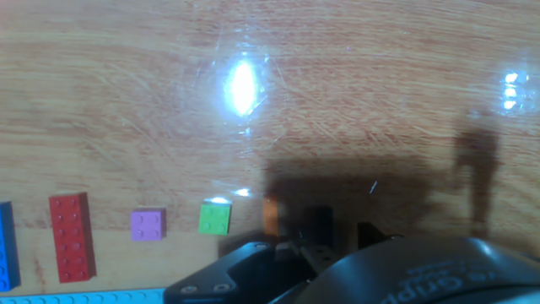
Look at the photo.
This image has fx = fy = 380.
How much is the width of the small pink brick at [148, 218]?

18 mm.

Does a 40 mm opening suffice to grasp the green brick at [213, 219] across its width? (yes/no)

Yes.

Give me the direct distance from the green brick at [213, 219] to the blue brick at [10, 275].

115 mm.

